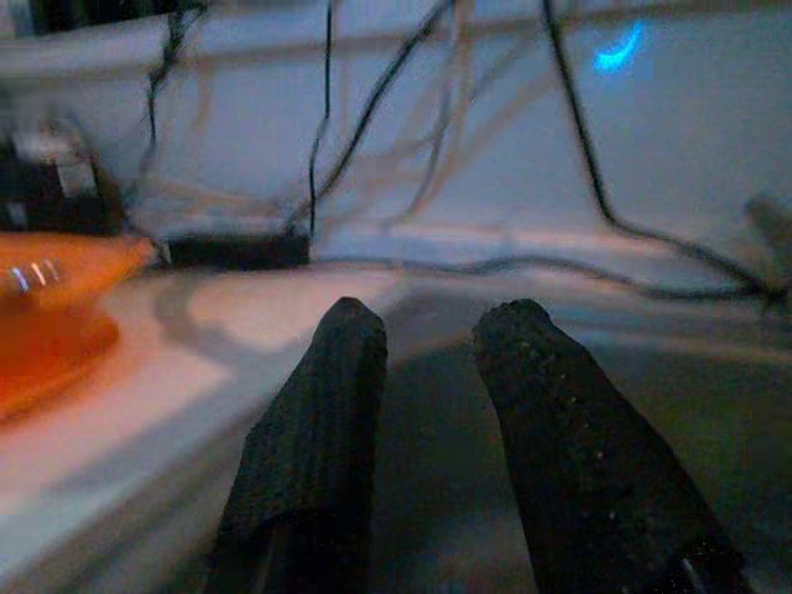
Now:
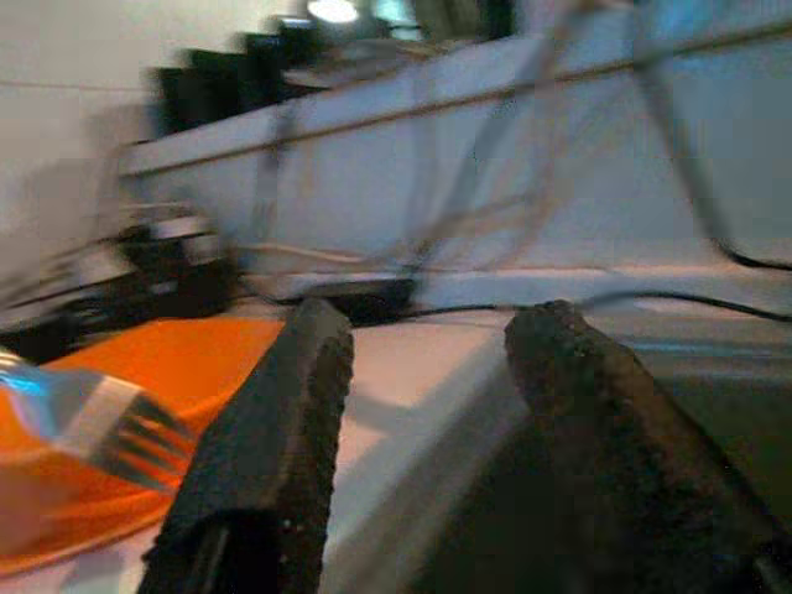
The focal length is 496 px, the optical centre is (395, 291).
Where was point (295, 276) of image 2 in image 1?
[184, 215]
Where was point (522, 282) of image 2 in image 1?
[420, 240]
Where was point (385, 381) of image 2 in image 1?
[259, 327]
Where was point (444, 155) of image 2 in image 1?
[350, 95]
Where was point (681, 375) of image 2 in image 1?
hidden
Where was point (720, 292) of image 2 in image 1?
[604, 262]
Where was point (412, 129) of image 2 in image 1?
[319, 63]
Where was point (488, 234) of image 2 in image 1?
[389, 186]
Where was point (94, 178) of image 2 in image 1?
out of view
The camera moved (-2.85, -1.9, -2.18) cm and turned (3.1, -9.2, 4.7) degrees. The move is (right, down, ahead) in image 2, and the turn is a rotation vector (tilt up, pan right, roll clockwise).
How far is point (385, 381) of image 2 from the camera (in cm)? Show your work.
Same point in image 1: (259, 327)
Lens distortion: small
Corrected for the turn = (259, 327) rotated by (-3.1, 9.2, -4.7) degrees = (345, 360)
Shift in x = 345 - 385 = -40 px
Pixels from centre = 345 - 395 = -50 px
Depth = (focal length · move right - pixels from centre · move ahead) / shift = (496 · (-2.85) - (-50) · (-2.18)) / (-40) = (-1413.6 - 109) / (-40) = -1522.6 / (-40) = 38.1 cm
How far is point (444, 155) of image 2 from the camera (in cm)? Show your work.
Same point in image 1: (350, 95)
Lens distortion: small
Corrected for the turn = (350, 95) rotated by (-3.1, 9.2, -4.7) degrees = (415, 127)
Shift in x = 415 - 444 = -29 px
Pixels from centre = 415 - 395 = 20 px
Depth = (focal length · move right - pixels from centre · move ahead) / shift = (496 · (-2.85) - 20 · (-2.18)) / (-29) = (-1413.6 - (-43.6)) / (-29) = -1370 / (-29) = 47.2 cm
